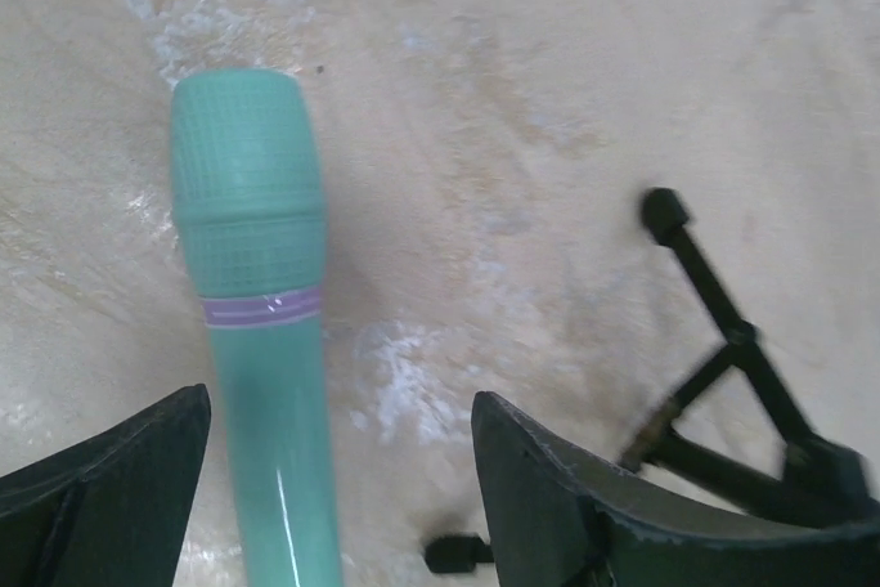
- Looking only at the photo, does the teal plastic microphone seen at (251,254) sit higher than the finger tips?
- Yes
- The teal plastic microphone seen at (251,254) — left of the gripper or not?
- Yes
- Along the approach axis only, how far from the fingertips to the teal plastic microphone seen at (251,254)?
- 0.036 m
